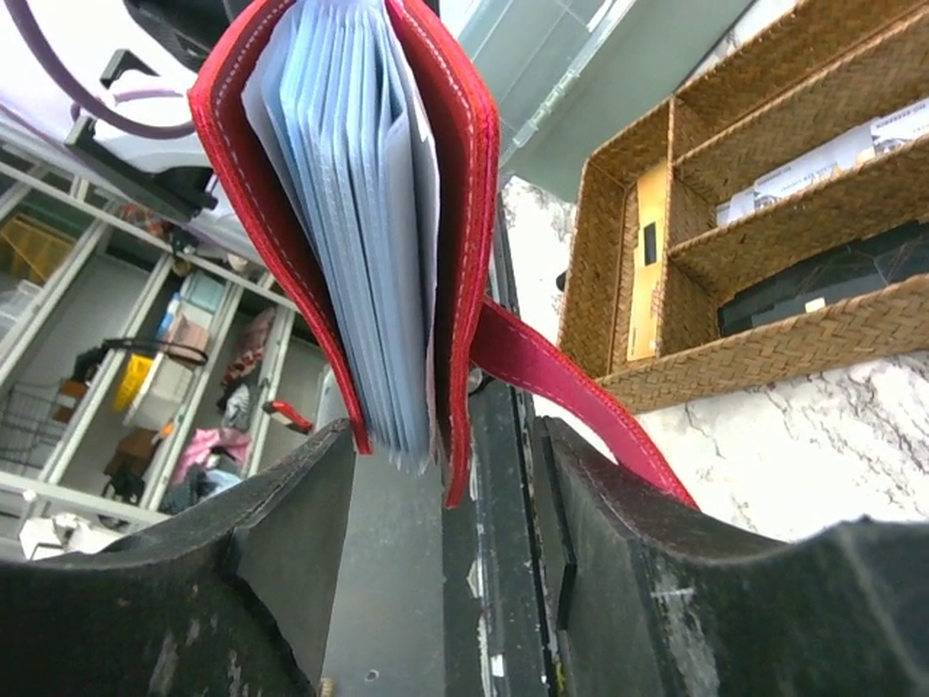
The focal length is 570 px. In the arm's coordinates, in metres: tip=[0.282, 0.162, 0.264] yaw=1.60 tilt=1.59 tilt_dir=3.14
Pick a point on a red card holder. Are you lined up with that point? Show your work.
Red card holder: pixel (450, 105)
Where the gripper would land if it went straight down: (887, 619)
Offset right in the picture ≈ 0.069 m, ignoring height (the point only appears left of the landing spot because of the viewpoint)
Offset up in the picture ≈ -0.002 m
Picture right, in the arm's axes = (cos(yaw), sin(yaw)) = (cos(1.60), sin(1.60)) = (-0.029, 1.000)
Picture up, in the arm's axes = (-sin(yaw), cos(yaw)) = (-1.000, -0.029)
Move = offset right · picture right + offset up · picture up = 0.069 · (-0.029, 1.000) + (-0.002) · (-1.000, -0.029) = (0.000, 0.069) m
Goal = tip + move = (0.282, 0.162) + (0.000, 0.069) = (0.282, 0.231) m
Length of the move = √(0.000² + 0.069²) = 0.069 m
Lined up (within 0.02 m)? 0.069 ≥ 0.02, so no
